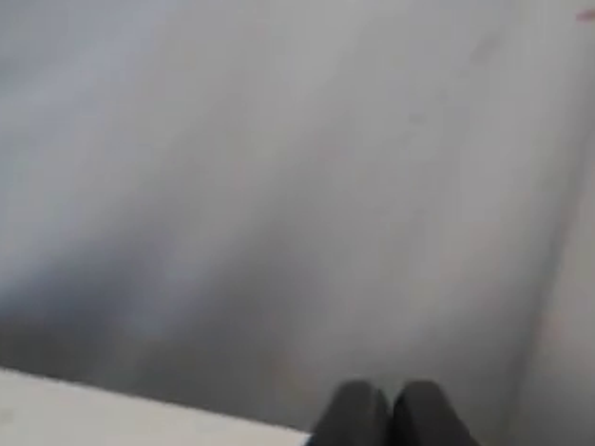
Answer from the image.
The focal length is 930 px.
### Need depth of the spot at [312, 188] from the camera. Report lengths in cm. Answer in a sentence.
The spot at [312, 188] appears at a camera distance of 85.8 cm.

### Pick the nearer of the spot at [75, 380] and the spot at [244, 150]. Answer in a sentence.
Between the spot at [244, 150] and the spot at [75, 380], the nearer to the camera turns out to be the spot at [244, 150].

### The spot at [75, 380] and the spot at [312, 188]: distance in cm? Answer in a sentence.
The Euclidean distance from the spot at [75, 380] to the spot at [312, 188] measures 34.7 cm.

### If I'm looking through this camera, how far away is the spot at [126, 346] in cm? Answer in a sentence.
From where the picture was taken, the spot at [126, 346] is about 97.6 cm away.

### Tell me the distance from the viewpoint to the spot at [335, 272]. Report lengths in cm. Answer in a sentence.
The camera sees the spot at [335, 272] at a depth of 88.3 cm.

### For this image, is the spot at [268, 211] less than 200 cm away from the camera?
Yes

